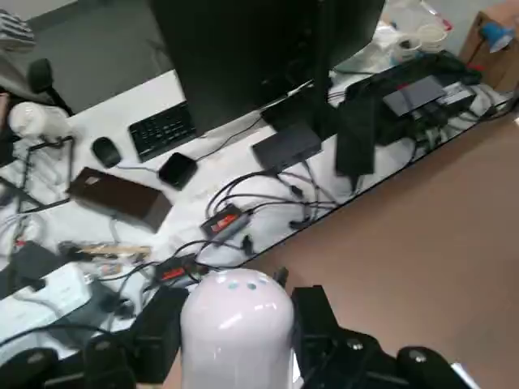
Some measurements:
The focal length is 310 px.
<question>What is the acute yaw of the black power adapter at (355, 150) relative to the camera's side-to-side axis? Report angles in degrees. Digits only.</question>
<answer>81</answer>
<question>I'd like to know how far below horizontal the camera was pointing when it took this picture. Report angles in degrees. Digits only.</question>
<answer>57</answer>
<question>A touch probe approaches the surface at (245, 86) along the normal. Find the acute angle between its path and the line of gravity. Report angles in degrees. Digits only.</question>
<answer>84</answer>
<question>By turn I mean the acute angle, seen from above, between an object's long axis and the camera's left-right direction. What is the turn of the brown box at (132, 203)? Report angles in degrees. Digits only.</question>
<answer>22</answer>
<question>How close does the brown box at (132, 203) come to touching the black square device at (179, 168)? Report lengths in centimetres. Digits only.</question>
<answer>4.3</answer>
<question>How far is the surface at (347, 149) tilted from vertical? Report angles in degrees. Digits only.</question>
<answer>63</answer>
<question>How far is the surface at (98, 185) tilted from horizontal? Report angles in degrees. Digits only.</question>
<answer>2</answer>
